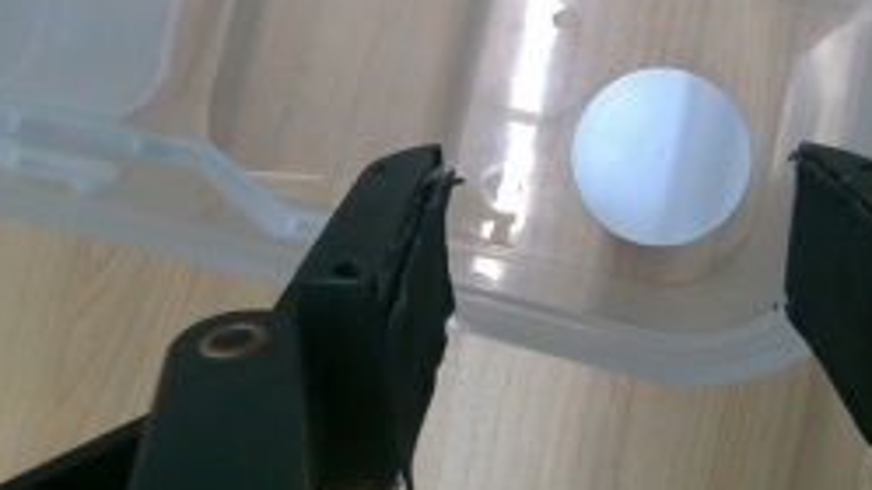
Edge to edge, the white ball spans 0.052 m.
